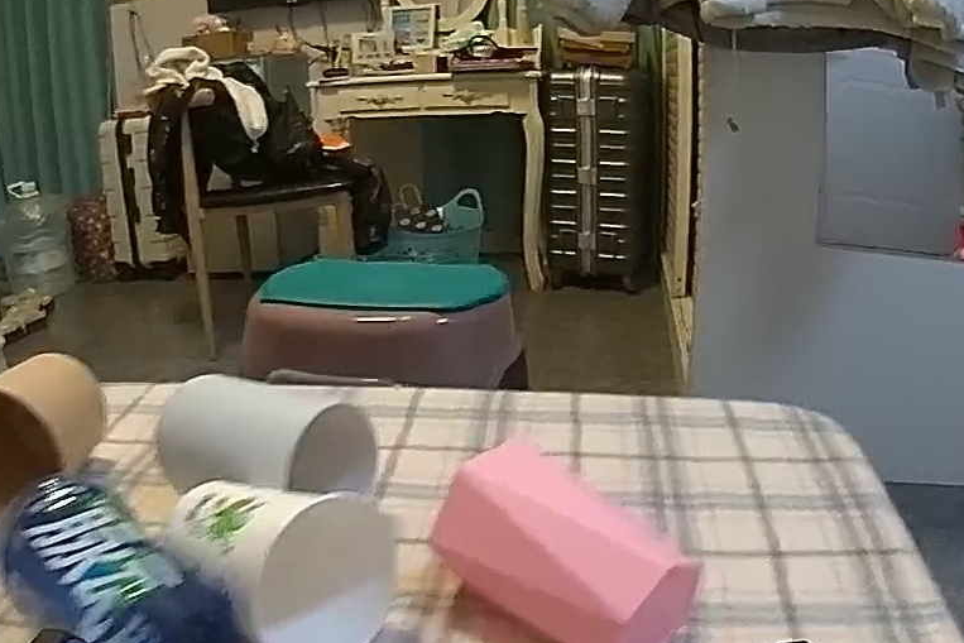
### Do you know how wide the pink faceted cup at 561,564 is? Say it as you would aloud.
Six centimetres

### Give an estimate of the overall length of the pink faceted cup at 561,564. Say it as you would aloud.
Eleven centimetres

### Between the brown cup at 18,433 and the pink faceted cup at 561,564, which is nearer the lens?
The pink faceted cup

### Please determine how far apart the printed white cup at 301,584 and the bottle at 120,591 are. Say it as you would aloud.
Seven centimetres

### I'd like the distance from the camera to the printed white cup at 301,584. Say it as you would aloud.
Twenty-eight centimetres

